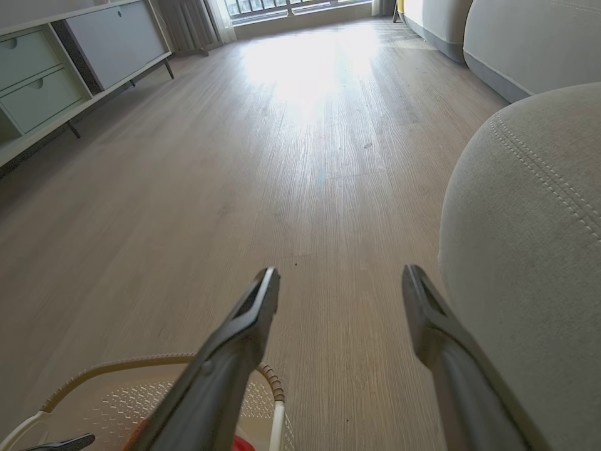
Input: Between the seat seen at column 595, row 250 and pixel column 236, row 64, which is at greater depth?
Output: pixel column 236, row 64
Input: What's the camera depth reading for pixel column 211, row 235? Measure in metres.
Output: approximately 0.825m
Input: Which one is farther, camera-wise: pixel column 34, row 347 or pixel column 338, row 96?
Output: pixel column 338, row 96
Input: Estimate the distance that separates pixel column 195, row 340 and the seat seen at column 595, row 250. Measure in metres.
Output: approximately 0.594m
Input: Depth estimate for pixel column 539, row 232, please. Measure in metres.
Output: approximately 0.198m
